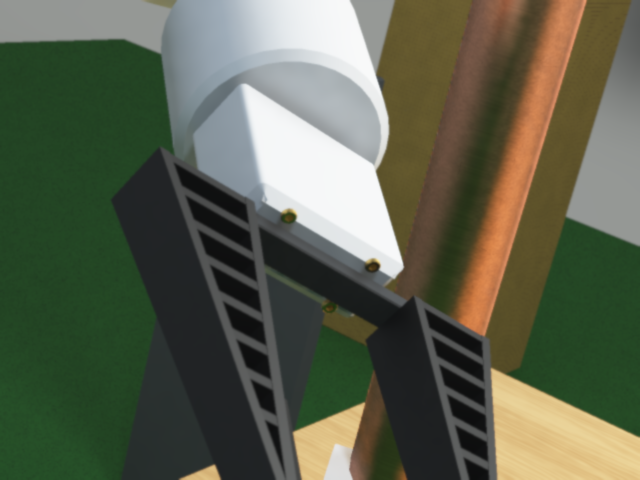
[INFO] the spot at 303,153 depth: 0.46 m.
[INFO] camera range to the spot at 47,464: 2.92 m.
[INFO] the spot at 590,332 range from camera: 4.45 m.
